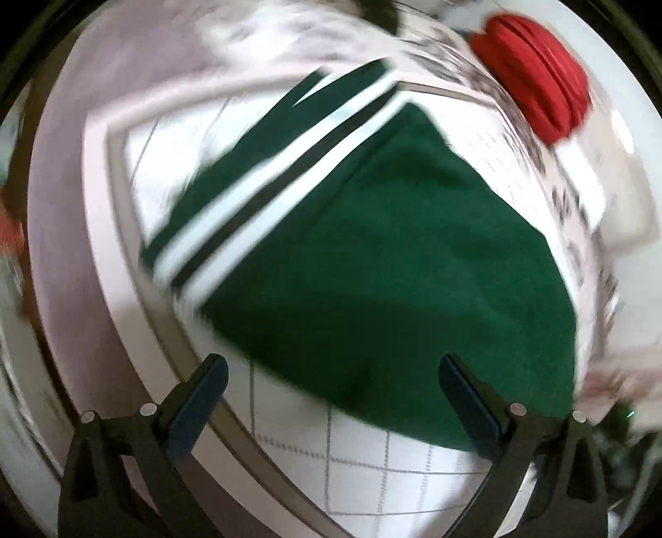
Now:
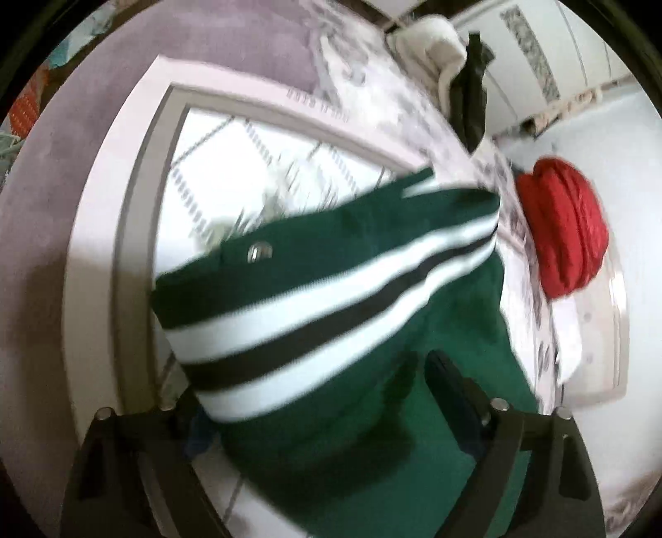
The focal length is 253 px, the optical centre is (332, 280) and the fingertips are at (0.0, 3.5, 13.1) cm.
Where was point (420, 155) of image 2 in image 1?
[325, 61]
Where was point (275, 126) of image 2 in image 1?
[191, 105]
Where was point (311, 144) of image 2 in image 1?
[222, 102]
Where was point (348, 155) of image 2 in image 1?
[257, 94]
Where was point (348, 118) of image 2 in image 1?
[247, 67]
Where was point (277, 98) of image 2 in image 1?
[182, 87]
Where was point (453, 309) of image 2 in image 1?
[385, 168]
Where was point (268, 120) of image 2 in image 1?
[184, 104]
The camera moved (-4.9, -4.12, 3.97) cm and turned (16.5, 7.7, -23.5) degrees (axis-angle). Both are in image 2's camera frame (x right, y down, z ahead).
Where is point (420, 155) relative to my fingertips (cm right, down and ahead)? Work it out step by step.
In image 1: (325, 61)
Lens distortion: too large to triangulate
Depth by eye ≈ 27.5 cm
Right of the camera ≈ 11.0 cm
Down from the camera ≈ -15.7 cm
From the fingertips = (right, down, depth) - fingertips = (11.0, -15.7, 27.5) - (0.0, 3.5, 13.1) = (11.0, -19.2, 14.4) cm
Between the fingers? no
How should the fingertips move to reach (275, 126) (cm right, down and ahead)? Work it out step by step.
In image 1: (191, 105)
Lens distortion: too large to triangulate
Depth by eye ≈ 15.2 cm
Right of the camera ≈ -4.0 cm
Down from the camera ≈ -11.0 cm
From the fingertips = (right, down, depth) - fingertips = (-4.0, -11.0, 15.2) - (0.0, 3.5, 13.1) = (-4.0, -14.5, 2.1) cm
Between the fingers? no
